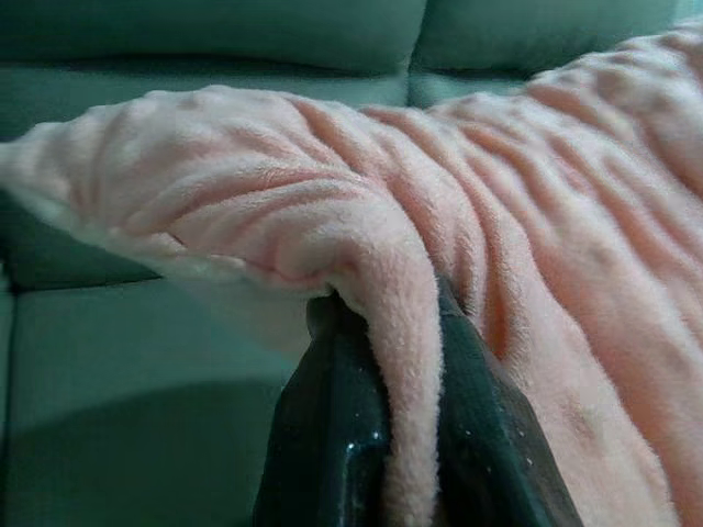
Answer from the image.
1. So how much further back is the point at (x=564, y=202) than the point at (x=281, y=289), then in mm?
37mm, approximately.
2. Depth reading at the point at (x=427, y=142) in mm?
Depth: 131mm.
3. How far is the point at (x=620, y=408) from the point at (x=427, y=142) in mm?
Close to 84mm.
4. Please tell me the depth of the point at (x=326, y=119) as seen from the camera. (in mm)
It's about 128mm away.
